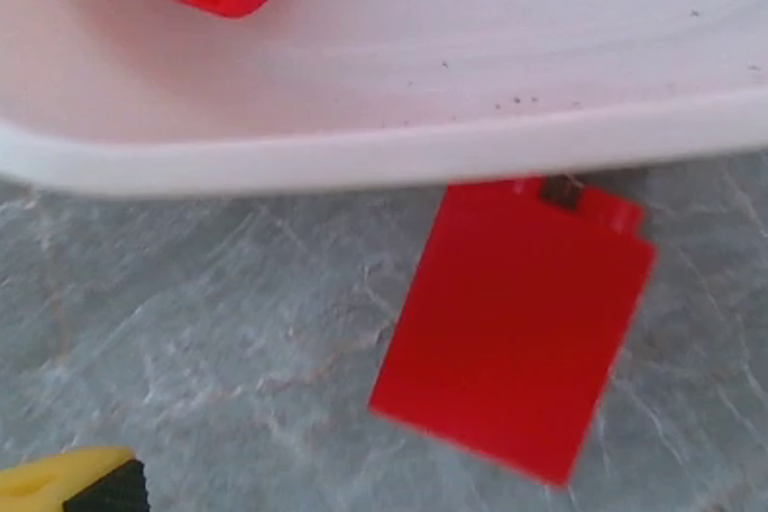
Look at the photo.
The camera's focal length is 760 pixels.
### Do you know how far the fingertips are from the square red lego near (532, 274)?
Estimated at 31 mm.

